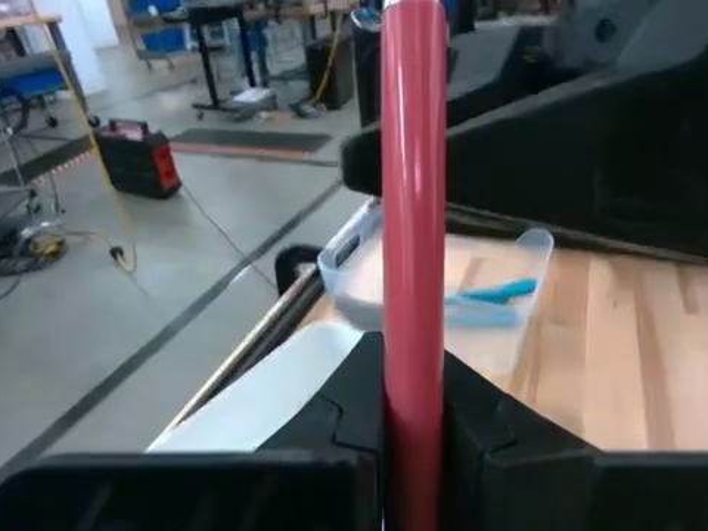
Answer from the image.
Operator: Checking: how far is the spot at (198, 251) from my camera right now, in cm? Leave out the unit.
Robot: 237
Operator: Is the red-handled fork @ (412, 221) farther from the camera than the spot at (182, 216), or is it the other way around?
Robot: spot at (182, 216)
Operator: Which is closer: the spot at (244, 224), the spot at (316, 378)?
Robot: spot at (316, 378)
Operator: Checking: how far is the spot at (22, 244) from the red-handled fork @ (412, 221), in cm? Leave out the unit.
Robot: 299
